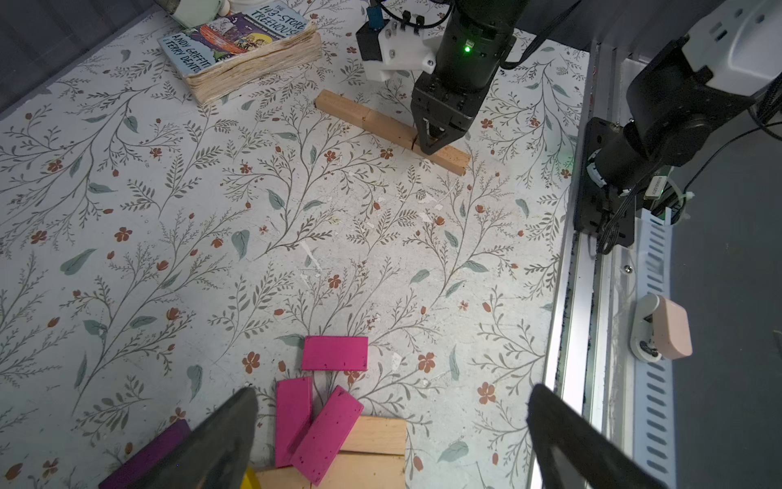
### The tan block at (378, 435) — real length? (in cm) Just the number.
4.8

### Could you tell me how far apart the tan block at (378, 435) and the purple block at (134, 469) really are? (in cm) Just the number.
19.0

